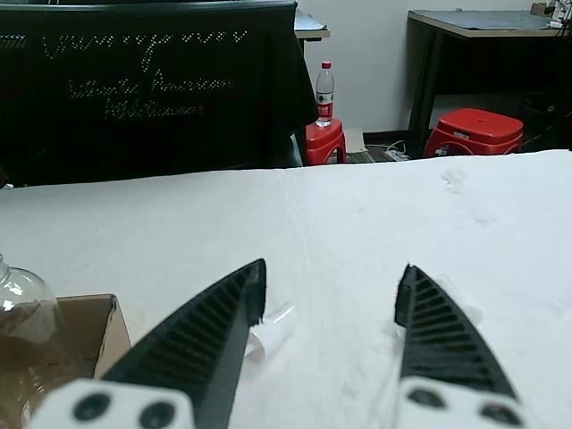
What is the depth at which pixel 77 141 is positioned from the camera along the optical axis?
0.630m

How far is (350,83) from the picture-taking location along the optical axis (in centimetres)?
207.5

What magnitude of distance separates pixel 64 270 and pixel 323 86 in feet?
4.335

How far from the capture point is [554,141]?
6.091ft

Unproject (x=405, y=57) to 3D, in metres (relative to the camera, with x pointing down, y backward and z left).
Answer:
(-0.793, -2.041, -0.562)

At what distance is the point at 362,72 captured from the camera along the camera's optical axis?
2.054 meters

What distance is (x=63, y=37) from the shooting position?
0.531 meters

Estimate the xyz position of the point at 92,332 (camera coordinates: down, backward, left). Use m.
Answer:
(0.077, -0.265, 0.132)

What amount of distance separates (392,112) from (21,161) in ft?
6.190

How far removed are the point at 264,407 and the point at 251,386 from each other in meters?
0.018

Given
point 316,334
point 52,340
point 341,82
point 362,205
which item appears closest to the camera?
point 52,340

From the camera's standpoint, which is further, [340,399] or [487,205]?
[487,205]

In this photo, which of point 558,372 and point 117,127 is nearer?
point 558,372

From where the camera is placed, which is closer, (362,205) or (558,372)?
(558,372)

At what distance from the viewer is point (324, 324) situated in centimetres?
32.6

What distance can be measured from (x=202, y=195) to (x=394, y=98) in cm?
187.2

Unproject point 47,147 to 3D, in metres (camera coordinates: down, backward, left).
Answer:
(-0.103, -0.625, 0.380)

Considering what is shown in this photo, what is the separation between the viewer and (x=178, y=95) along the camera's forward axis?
24.40 inches

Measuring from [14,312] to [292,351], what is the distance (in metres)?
0.182

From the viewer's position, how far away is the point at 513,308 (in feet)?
1.134

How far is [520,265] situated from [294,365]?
24.8 cm

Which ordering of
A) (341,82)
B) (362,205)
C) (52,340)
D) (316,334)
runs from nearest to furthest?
1. (52,340)
2. (316,334)
3. (362,205)
4. (341,82)

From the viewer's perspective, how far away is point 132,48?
561 millimetres
